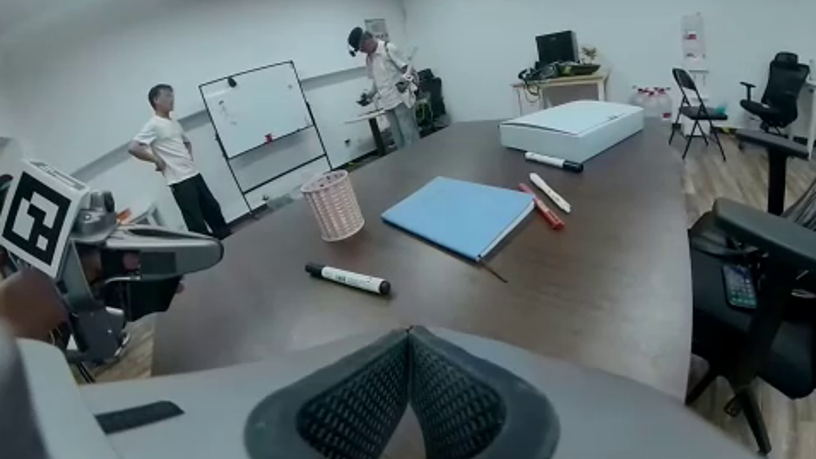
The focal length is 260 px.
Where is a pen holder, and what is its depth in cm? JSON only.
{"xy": [331, 196], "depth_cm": 40.7}
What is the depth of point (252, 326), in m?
0.28
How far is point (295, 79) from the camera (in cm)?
306.4
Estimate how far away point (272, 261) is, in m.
0.42
